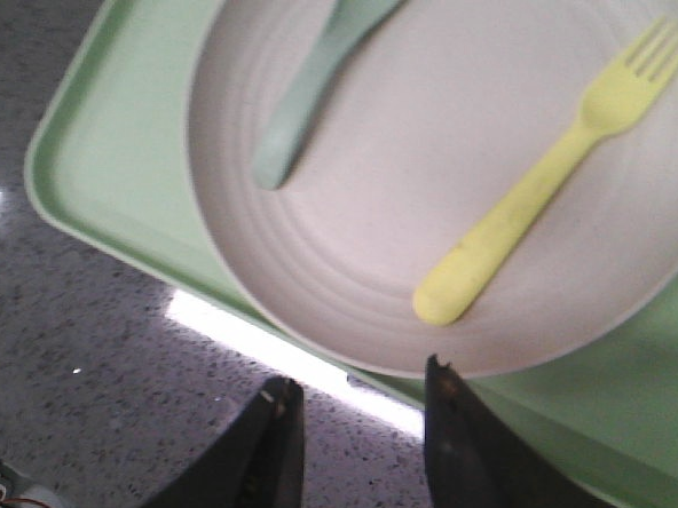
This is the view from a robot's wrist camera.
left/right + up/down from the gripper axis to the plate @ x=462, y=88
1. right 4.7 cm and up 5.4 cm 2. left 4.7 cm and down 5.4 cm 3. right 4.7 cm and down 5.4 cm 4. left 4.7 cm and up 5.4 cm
1
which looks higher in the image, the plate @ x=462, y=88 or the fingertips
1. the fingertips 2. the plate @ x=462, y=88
2
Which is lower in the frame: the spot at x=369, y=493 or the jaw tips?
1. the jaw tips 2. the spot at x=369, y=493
2
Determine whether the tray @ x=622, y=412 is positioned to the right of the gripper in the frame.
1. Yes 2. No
1
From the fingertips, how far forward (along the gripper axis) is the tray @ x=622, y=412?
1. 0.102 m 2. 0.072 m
1
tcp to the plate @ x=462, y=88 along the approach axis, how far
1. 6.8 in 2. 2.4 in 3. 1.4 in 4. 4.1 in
1
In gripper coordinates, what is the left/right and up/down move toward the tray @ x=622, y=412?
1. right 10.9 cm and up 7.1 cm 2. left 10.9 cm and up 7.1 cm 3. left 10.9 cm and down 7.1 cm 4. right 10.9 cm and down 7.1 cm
4
